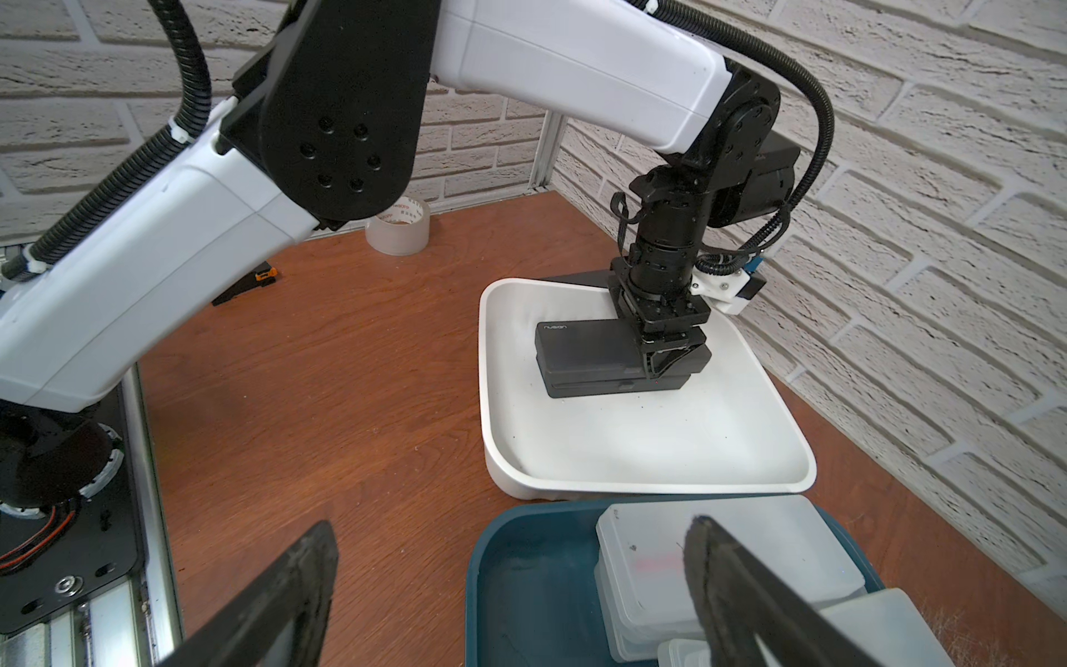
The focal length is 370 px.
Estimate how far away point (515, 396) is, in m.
0.438
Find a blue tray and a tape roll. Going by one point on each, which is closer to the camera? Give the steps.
Blue tray: pixel (535, 621), depth ≈ 30.2 cm
Tape roll: pixel (398, 230), depth ≈ 54.7 cm
Depths: 30.2 < 54.7
Closer: blue tray
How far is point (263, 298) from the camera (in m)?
0.461
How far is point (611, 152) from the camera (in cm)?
72.2
